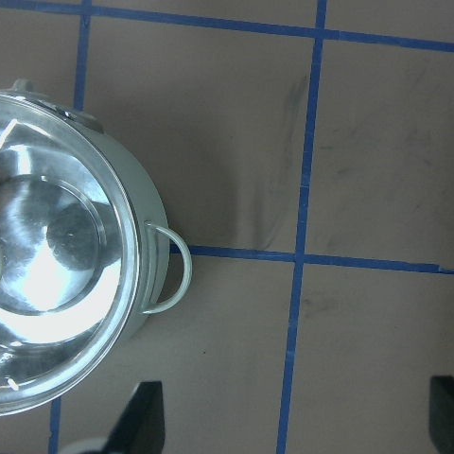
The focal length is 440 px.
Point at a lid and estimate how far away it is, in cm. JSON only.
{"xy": [46, 248], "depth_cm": 41.1}
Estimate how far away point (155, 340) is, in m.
0.463
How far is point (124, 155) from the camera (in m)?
0.380
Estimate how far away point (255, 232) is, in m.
0.465
